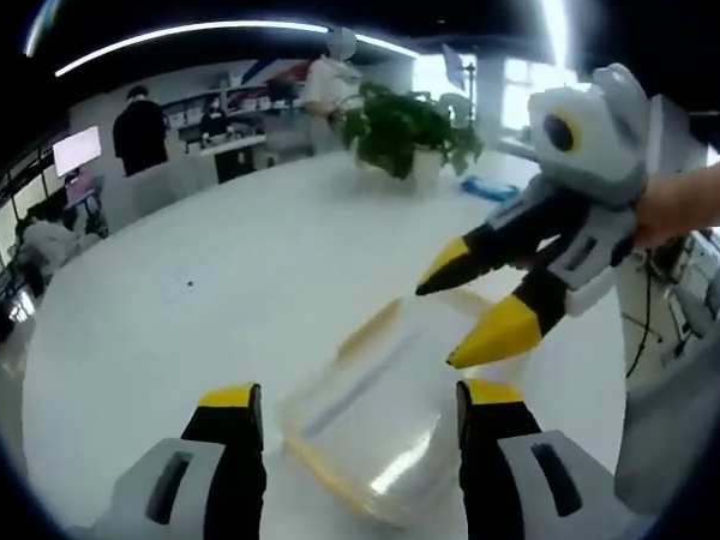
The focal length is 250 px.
What's the distance to the spot at 431,421 from the camera position in meters? Just the number.
=> 0.182
How far is the spot at 504,192 from where the picture was taken in meters? Just the number.
=> 0.589
So which is further, the spot at 316,84 or the spot at 383,67?
=> spot at 383,67
Out of the spot at 273,267 and the spot at 322,419, which one is the farther away?
=> spot at 273,267
Say the depth of the spot at 439,55. Give it in meters. Just the number.
=> 3.421
